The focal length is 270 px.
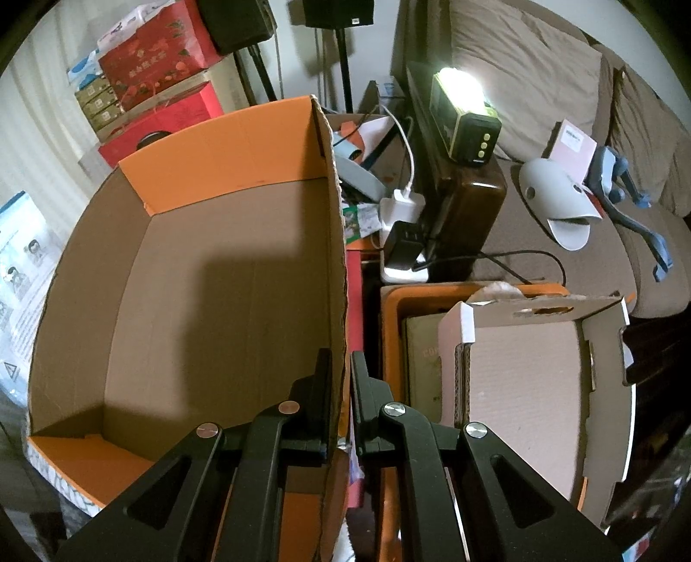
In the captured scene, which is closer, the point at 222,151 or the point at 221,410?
the point at 221,410

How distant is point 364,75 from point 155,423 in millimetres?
1068

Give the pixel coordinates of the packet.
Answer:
(22, 260)

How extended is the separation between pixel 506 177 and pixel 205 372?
676 mm

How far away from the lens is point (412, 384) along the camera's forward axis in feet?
0.77

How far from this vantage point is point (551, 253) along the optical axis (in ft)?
1.32

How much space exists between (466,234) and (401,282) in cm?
12.3

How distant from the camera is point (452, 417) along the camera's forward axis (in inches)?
5.67

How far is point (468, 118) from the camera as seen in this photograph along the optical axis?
9.12 inches

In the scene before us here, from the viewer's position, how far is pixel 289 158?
0.782 ft

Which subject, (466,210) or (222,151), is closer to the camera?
(222,151)

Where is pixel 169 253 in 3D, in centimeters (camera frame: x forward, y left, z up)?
(23.7, 17.8, 3.6)

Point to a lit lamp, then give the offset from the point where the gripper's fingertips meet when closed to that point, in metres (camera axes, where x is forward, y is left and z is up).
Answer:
[467,117], offset (0.102, -0.144, 0.229)

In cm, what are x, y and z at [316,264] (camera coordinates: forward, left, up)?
(21.0, 1.8, 1.8)

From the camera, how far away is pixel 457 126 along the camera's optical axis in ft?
0.82

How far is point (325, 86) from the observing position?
2.524 feet

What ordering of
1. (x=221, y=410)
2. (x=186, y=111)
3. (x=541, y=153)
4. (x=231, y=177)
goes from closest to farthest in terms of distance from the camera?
(x=221, y=410)
(x=231, y=177)
(x=186, y=111)
(x=541, y=153)

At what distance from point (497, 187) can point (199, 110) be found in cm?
56.4

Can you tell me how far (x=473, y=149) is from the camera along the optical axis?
0.877 ft
